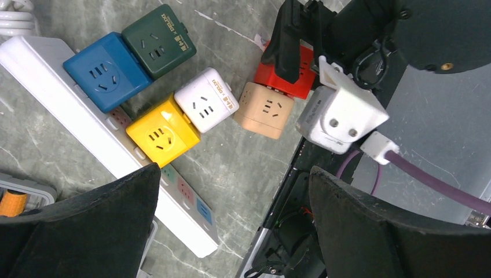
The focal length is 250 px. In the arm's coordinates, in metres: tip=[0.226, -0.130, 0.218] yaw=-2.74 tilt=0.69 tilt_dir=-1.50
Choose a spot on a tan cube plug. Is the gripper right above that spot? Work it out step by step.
Tan cube plug: pixel (261, 115)
Going straight down, the gripper lands at: (205, 124)
Error right in the picture ≈ 0.069 m
Error up in the picture ≈ 0.009 m
Picture right, in the arm's axes = (cos(yaw), sin(yaw)) = (cos(-2.74), sin(-2.74)) = (-0.920, -0.391)
Picture up, in the arm's axes = (-sin(yaw), cos(yaw)) = (0.391, -0.920)
Move = error right × picture right + error up × picture up = 0.069 × (-0.920, -0.391) + 0.009 × (0.391, -0.920) = (-0.060, -0.035) m
Goal = tip + move = (0.226, -0.130) + (-0.060, -0.035) = (0.166, -0.165) m
Length of the move = √((-0.060)² + (-0.035)²) = 0.069 m
Lined up (within 0.02 m)? 0.069 ≥ 0.02, so no
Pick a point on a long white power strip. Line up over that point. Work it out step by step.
Long white power strip: pixel (33, 55)
Going straight down, the gripper lands at: (205, 124)
Error right in the picture ≈ -0.148 m
Error up in the picture ≈ 0.071 m
Picture right, in the arm's axes = (cos(yaw), sin(yaw)) = (cos(-2.74), sin(-2.74)) = (-0.920, -0.391)
Picture up, in the arm's axes = (-sin(yaw), cos(yaw)) = (0.391, -0.920)
Move = error right × picture right + error up × picture up = -0.148 × (-0.920, -0.391) + 0.071 × (0.391, -0.920) = (0.164, -0.007) m
Goal = tip + move = (0.226, -0.130) + (0.164, -0.007) = (0.390, -0.137) m
Length of the move = √(0.164² + (-0.007)²) = 0.164 m
Lined up before moving (within 0.02 m)? 0.164 ≥ 0.02, so no
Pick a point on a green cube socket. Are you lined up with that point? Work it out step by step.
Green cube socket: pixel (156, 37)
Going straight down, the gripper lands at: (205, 124)
Error right in the picture ≈ -0.049 m
Error up in the picture ≈ 0.092 m
Picture right, in the arm's axes = (cos(yaw), sin(yaw)) = (cos(-2.74), sin(-2.74)) = (-0.920, -0.391)
Picture up, in the arm's axes = (-sin(yaw), cos(yaw)) = (0.391, -0.920)
Move = error right × picture right + error up × picture up = -0.049 × (-0.920, -0.391) + 0.092 × (0.391, -0.920) = (0.081, -0.065) m
Goal = tip + move = (0.226, -0.130) + (0.081, -0.065) = (0.307, -0.195) m
Length of the move = √(0.081² + (-0.065)²) = 0.104 m
Lined up (within 0.02 m)? 0.104 ≥ 0.02, so no
